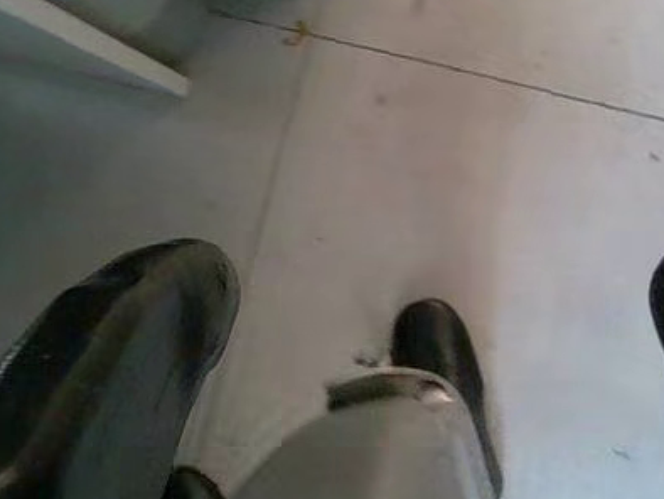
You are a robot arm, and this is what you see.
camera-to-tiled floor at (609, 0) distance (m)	0.586
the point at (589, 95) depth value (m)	0.593
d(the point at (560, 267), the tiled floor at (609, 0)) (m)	0.248
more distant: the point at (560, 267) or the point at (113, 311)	point at (560, 267)
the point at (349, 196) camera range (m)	0.640
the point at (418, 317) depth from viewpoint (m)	0.617
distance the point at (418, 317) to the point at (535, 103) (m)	0.223
